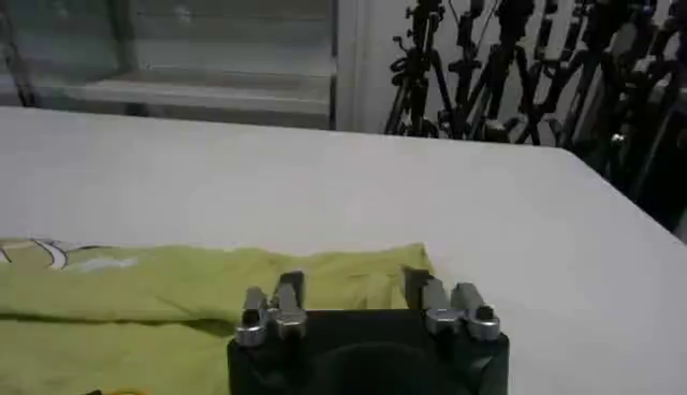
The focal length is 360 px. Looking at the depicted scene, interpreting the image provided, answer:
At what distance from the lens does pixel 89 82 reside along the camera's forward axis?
1257 mm

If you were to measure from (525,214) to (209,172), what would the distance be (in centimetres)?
39.8

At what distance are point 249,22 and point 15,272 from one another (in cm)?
130.6

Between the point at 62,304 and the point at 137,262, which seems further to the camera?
the point at 137,262

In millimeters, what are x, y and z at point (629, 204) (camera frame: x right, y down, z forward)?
(349, 0, 436)

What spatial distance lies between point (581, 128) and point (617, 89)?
16.8 centimetres

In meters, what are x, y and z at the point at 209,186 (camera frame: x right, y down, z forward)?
(-0.171, -0.022, 0.439)

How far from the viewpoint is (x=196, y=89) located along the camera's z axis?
1183 mm

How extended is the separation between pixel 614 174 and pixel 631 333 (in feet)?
3.673

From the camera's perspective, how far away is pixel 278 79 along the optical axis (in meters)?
1.329

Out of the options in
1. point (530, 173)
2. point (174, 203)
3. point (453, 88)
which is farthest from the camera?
point (453, 88)

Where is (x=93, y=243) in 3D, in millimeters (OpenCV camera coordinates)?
(-237, 36, 328)

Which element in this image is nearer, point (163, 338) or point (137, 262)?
point (163, 338)

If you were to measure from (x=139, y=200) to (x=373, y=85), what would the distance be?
4.176ft

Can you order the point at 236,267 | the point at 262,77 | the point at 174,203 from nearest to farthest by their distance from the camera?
the point at 236,267, the point at 174,203, the point at 262,77

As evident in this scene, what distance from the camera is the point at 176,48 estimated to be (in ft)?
4.654

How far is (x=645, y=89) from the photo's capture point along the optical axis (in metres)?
1.092

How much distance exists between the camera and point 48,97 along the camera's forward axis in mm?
1123

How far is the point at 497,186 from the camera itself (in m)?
0.467

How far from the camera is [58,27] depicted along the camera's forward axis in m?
1.145

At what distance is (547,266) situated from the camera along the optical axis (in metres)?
0.322

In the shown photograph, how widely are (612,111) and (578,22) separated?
1.191 feet

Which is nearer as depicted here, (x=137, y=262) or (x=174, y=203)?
(x=137, y=262)
